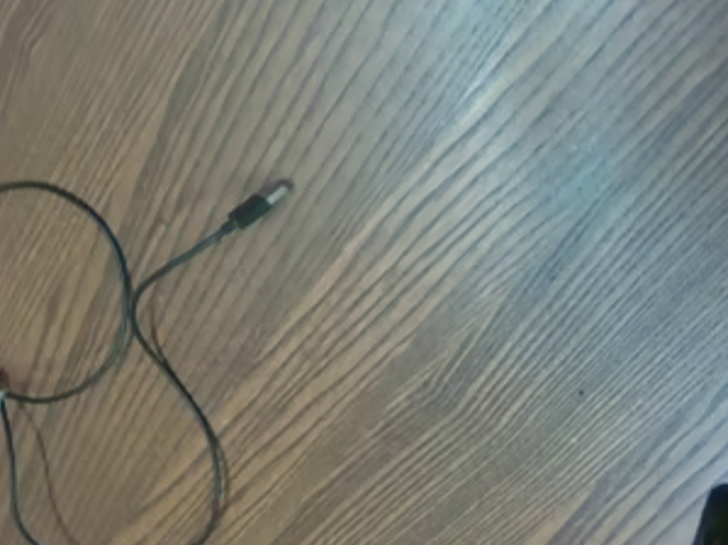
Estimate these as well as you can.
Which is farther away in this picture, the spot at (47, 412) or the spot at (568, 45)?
The spot at (47, 412)
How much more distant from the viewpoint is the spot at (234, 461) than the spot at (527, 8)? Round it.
12 cm
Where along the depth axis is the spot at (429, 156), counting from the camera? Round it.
37 cm
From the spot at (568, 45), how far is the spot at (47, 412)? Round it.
38 cm
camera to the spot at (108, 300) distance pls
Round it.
45 cm
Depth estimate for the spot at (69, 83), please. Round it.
41 cm
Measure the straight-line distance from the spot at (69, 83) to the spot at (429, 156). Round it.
20 cm
